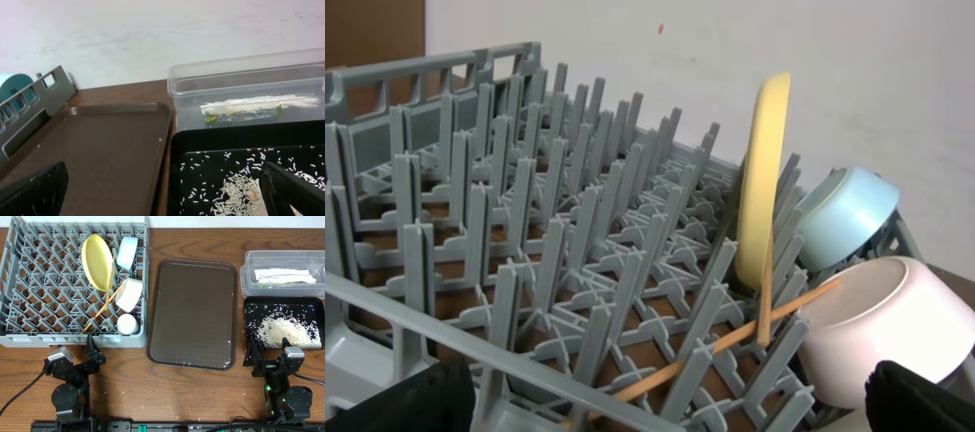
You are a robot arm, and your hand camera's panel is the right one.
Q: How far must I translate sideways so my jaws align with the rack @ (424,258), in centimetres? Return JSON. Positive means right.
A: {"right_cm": -13.5}
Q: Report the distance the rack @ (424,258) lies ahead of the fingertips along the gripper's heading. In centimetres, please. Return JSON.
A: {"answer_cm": 12.8}
